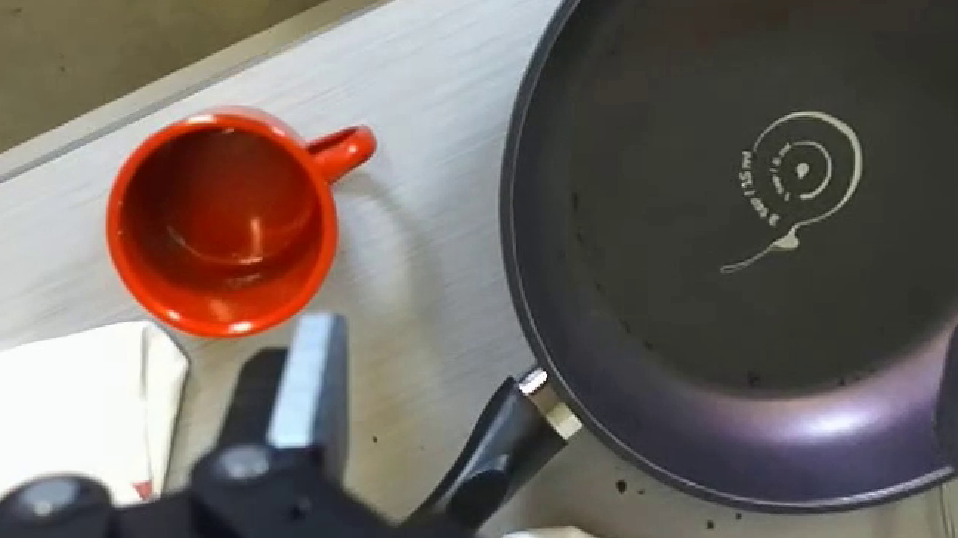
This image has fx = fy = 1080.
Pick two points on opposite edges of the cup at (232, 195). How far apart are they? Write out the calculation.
True size ≈ 9.9 cm
Endpoints: (183, 330), (263, 112)
Apparent size = √((263 − 183)² + (330 − 112)²) = 232 px
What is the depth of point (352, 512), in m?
0.107
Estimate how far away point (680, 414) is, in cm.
55.1
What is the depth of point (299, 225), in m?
0.526
